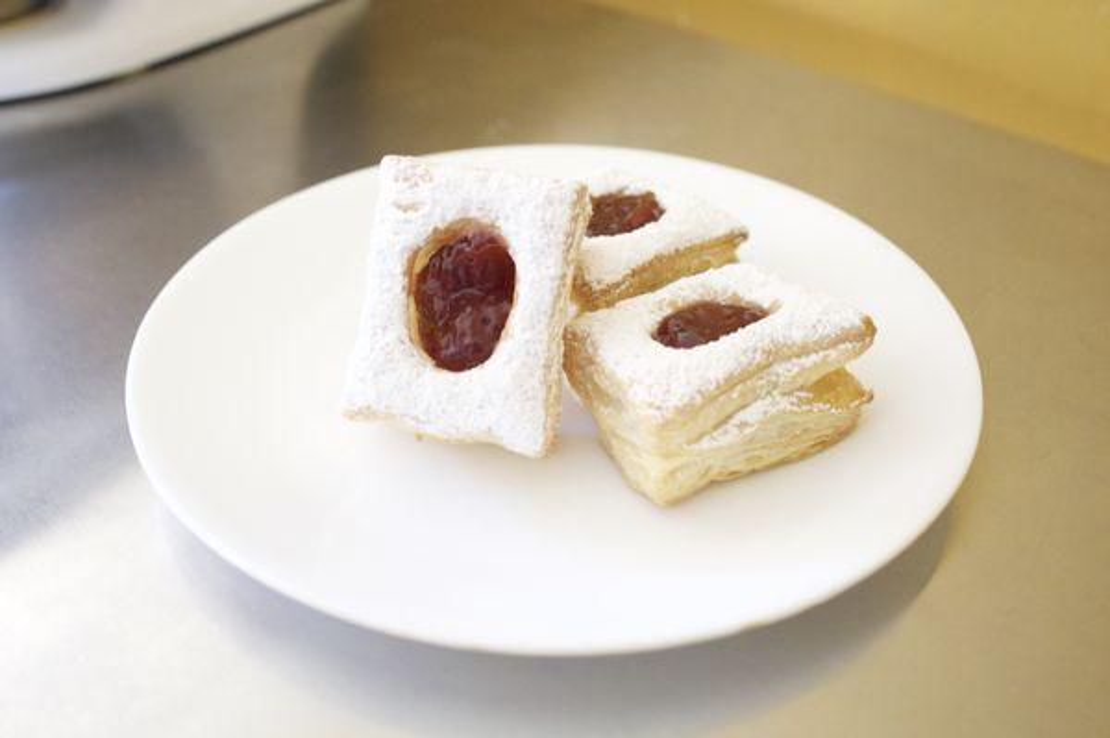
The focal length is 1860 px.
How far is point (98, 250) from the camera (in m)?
0.581
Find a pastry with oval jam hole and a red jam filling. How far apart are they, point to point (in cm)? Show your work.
Pastry with oval jam hole: pixel (716, 376), depth ≈ 44.2 cm
Red jam filling: pixel (465, 296), depth ≈ 46.4 cm
Gap in the image plane ≈ 6.4 cm
Depth gap = 46.4 - 44.2 = 2.2 cm
Distance = √(gap in the image plane² + depth gap²) = √(6.4² + 2.2²) = 6.8 cm
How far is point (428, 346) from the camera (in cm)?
46.4
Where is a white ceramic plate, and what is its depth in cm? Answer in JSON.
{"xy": [498, 502], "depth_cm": 44.7}
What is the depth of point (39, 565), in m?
0.454
